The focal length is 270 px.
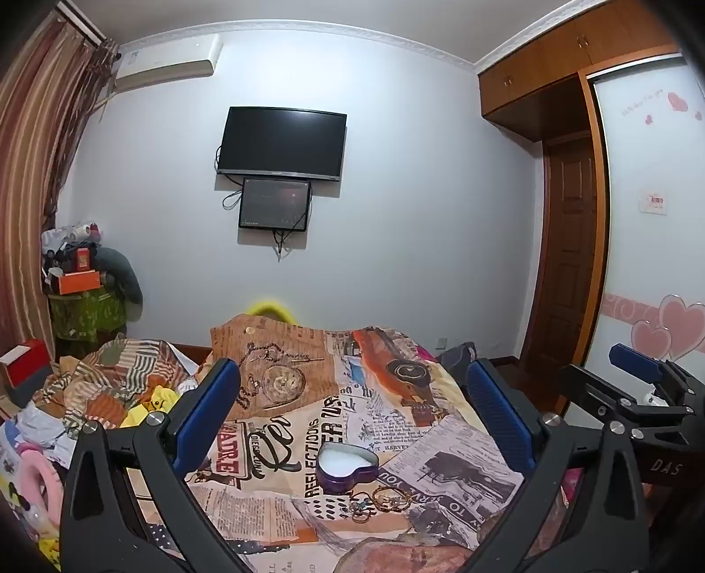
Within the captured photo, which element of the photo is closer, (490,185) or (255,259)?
(255,259)

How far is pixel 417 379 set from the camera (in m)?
0.85

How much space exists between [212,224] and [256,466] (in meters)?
1.43

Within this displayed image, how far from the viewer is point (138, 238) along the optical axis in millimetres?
1320

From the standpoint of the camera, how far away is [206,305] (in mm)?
1506

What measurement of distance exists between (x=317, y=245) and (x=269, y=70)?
1.25m

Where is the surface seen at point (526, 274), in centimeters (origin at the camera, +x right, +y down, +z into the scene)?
(149.9, -9.6, 200.5)

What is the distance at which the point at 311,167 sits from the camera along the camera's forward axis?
4.715 ft

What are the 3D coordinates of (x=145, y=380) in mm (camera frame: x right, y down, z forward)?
(-767, 350, 750)

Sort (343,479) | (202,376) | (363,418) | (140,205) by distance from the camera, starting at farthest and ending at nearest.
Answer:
(140,205)
(202,376)
(363,418)
(343,479)

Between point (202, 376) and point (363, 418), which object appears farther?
point (202, 376)

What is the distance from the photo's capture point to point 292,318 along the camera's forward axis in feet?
5.38

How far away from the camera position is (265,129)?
1.33m

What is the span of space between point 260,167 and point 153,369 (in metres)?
1.16

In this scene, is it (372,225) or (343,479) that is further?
(372,225)

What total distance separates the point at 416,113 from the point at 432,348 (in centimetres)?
168.1

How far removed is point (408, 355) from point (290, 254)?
94.8 cm

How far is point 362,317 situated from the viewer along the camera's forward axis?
5.730 feet

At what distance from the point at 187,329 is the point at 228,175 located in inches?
38.94

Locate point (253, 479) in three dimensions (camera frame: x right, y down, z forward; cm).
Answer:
(-15.7, 30.6, 33.3)

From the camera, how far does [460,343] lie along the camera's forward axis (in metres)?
1.97

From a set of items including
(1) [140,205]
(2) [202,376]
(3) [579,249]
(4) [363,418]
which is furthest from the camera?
(3) [579,249]

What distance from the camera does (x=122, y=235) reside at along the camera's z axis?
1283 millimetres
